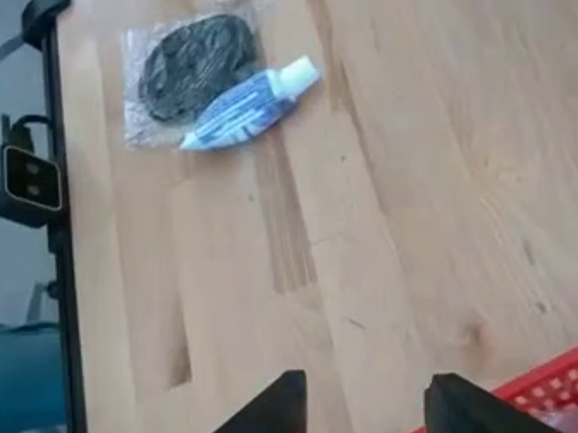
Input: Tell me whether the package @ (191, 55) sits left of the fingers. Yes or no?
Output: Yes
Input: What distance along the pointing axis separates the jaws from the package @ (191, 55)? In m, please. Just the number.
Output: 0.317
